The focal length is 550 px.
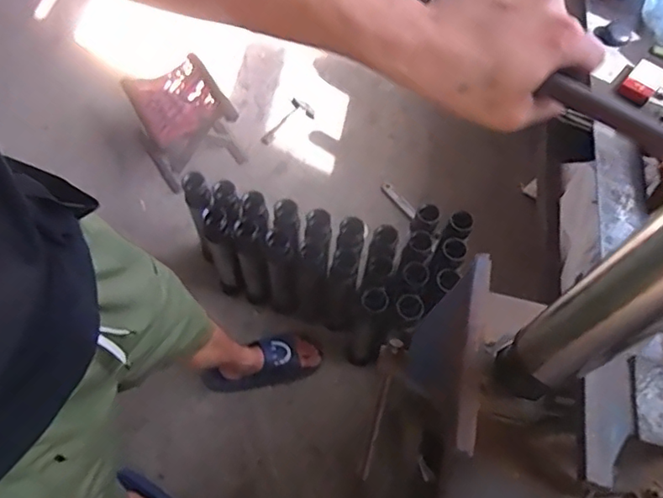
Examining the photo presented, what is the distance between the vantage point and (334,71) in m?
1.919

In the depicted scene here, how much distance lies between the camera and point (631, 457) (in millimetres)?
649

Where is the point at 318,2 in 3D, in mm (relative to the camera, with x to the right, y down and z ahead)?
(-8, -150, 333)

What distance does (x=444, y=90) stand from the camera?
34.4 centimetres

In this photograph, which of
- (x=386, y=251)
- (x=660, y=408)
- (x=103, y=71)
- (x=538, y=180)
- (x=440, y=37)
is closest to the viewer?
(x=440, y=37)

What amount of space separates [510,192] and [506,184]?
26 millimetres

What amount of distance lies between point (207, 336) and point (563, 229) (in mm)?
924

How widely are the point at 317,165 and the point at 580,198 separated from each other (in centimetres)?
77.2

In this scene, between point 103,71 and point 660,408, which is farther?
point 103,71

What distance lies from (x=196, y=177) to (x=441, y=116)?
87.5cm

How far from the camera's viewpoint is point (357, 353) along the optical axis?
1.431 metres

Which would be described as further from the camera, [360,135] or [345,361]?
[360,135]

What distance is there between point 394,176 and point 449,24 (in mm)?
1425

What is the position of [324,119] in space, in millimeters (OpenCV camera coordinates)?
(-23, -434, 1845)

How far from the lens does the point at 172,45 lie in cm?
211.2

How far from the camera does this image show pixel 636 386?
1.890 feet

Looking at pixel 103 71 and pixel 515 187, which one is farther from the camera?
pixel 103 71

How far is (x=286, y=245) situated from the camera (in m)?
1.225

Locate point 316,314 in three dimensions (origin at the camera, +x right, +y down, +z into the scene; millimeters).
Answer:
(-41, 172, 1467)

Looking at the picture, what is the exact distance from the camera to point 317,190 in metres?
1.713

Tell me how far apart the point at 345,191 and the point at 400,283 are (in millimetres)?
605

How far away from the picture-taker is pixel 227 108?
62.37 inches

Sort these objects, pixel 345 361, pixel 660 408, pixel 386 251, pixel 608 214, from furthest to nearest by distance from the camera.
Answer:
pixel 345 361 → pixel 386 251 → pixel 608 214 → pixel 660 408
